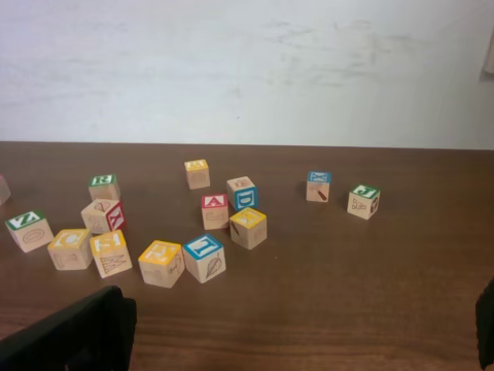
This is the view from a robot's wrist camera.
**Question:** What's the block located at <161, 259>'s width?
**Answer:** 4.2 centimeters

